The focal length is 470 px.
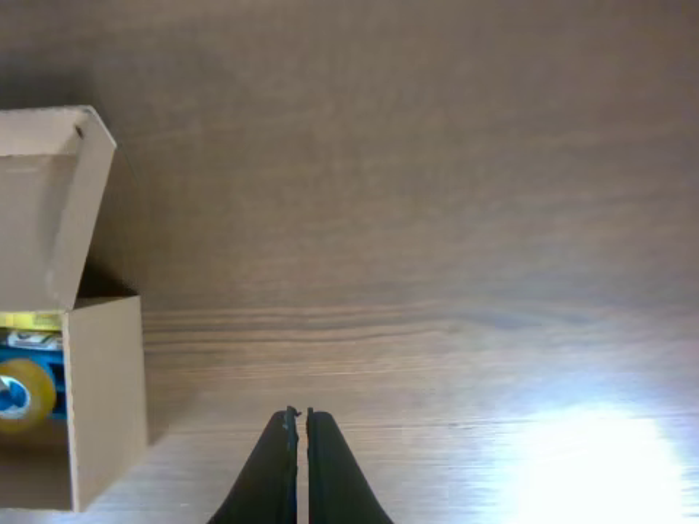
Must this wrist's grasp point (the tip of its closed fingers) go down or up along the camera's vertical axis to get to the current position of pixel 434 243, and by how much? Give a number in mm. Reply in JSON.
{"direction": "up", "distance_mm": 49}

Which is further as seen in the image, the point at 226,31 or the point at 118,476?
the point at 226,31

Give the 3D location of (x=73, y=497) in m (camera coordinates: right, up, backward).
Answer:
(-0.176, -0.151, -0.285)

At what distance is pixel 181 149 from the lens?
37.8 centimetres

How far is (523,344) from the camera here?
0.377 m

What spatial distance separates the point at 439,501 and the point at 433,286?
172 millimetres

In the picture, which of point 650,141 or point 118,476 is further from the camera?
point 650,141

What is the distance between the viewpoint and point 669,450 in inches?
14.84

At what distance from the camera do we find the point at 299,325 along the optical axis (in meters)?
0.380

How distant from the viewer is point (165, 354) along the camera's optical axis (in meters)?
0.384

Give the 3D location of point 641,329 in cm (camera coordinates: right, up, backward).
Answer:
(21.8, -5.1, -37.4)

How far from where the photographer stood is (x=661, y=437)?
377 mm

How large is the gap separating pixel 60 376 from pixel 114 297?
0.264 ft

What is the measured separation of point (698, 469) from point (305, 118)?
39.9 cm

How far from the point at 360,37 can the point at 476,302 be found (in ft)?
0.742

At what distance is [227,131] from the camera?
0.377 meters

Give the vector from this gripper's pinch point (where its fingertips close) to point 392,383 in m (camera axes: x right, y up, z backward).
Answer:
(0.043, -0.062, -0.286)

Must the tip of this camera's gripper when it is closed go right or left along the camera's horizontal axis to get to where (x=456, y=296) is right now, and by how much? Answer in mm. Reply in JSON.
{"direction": "right", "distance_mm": 91}

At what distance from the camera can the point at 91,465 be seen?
299 mm

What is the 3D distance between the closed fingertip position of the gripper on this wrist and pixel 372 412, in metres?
0.301

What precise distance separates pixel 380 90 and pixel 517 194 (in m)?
0.132

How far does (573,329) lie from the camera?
0.376 meters

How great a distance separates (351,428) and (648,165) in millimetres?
302

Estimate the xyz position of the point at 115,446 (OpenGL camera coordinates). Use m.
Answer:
(-0.172, -0.136, -0.332)
